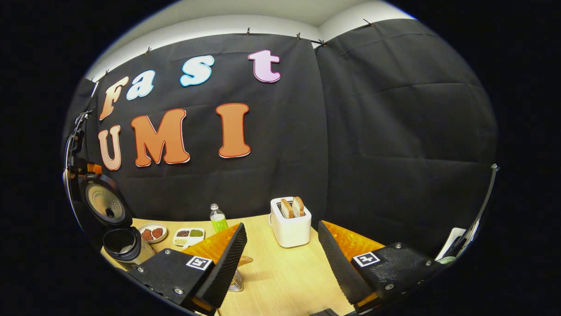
spatial distance the surface at (334, 55) to the surface at (234, 102): 731 millimetres.
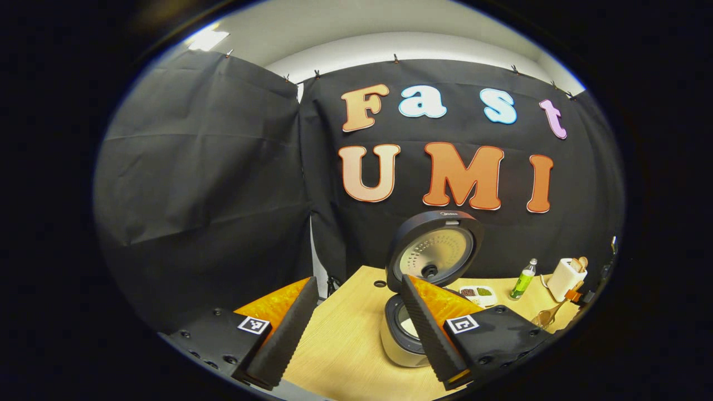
spatial distance the surface at (242, 180) to the surface at (321, 158): 515 millimetres.
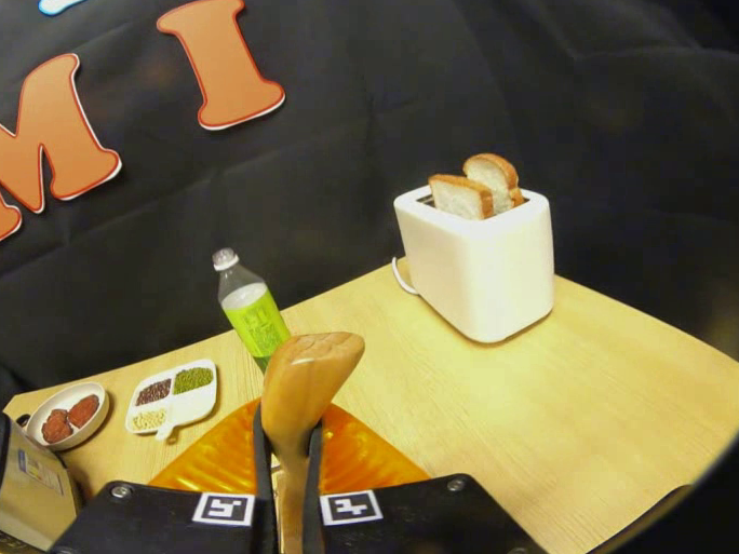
spatial distance the surface at (427, 14) to the surface at (179, 442): 972 millimetres.
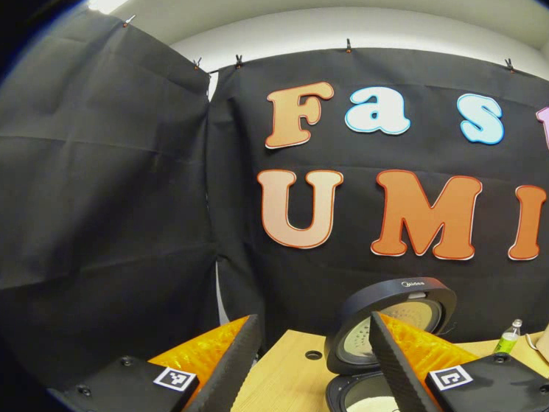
spatial distance the surface at (499, 188) to the surface at (344, 146): 558 millimetres.
